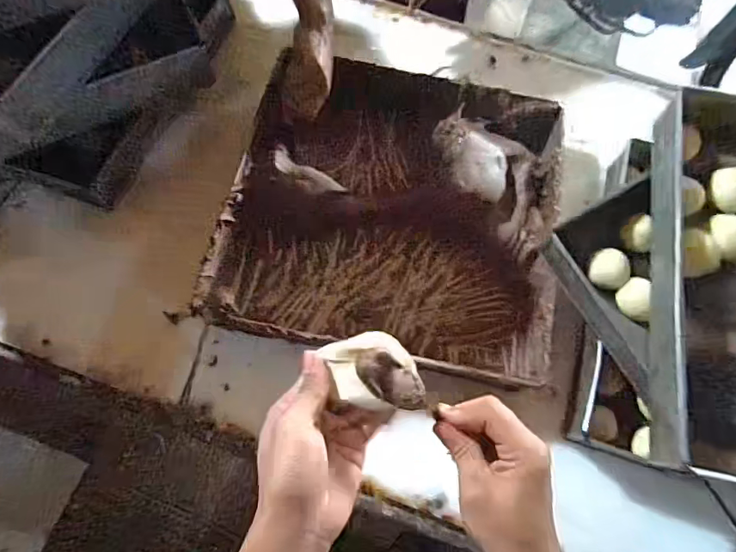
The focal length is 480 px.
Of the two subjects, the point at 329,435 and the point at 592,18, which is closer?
the point at 329,435

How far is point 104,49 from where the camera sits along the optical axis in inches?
23.01

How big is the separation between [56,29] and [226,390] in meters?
0.448

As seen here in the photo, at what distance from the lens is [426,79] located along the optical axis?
685 millimetres

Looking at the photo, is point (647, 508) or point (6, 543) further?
point (6, 543)

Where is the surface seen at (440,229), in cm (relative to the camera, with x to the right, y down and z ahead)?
(10.2, -6.6, 67.2)

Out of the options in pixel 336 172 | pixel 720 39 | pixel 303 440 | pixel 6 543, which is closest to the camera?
pixel 303 440

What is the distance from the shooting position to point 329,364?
384 mm

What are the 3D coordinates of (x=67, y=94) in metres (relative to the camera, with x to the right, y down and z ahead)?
(-0.350, -0.212, 0.557)

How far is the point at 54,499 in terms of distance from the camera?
1.351 metres

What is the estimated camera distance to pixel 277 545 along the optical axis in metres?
0.322

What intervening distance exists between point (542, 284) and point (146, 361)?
0.517m

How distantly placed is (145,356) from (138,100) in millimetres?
345

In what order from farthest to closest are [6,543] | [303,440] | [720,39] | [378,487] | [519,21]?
[519,21]
[720,39]
[6,543]
[378,487]
[303,440]

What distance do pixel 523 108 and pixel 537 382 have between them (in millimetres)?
376

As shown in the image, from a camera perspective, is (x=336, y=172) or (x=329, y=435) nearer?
(x=329, y=435)

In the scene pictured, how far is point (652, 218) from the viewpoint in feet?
1.765

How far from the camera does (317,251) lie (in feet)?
2.137

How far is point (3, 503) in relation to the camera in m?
1.302

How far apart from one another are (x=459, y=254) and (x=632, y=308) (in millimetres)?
218

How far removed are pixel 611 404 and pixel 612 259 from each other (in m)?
0.180

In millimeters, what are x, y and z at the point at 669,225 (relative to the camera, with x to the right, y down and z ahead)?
(304, -51, 483)

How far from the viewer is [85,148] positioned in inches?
23.92
